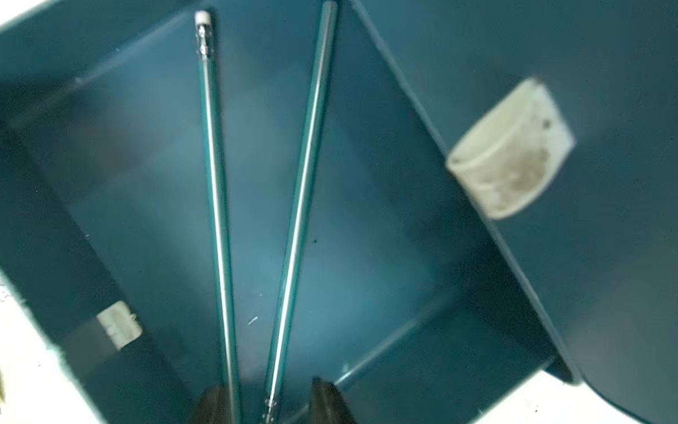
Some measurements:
Question: How far back from the lens is the spot at (x=131, y=172) (cm)?
Answer: 15.6

Question: Farther one, the spot at (x=548, y=148) or the spot at (x=196, y=356)?
Answer: spot at (x=196, y=356)

Question: In this picture, how far from the camera is the spot at (x=306, y=0) (cm)?
Answer: 17.2

Question: Is the spot at (x=144, y=19) less than 20 centimeters from the camera?
Answer: yep

Question: Let me know the depth of the spot at (x=484, y=358). (Unit: cm)
Answer: 16.6

Question: Kindly provide the distance between the spot at (x=131, y=172) and the spot at (x=196, y=356). (Unit: cm)
Answer: 8.5

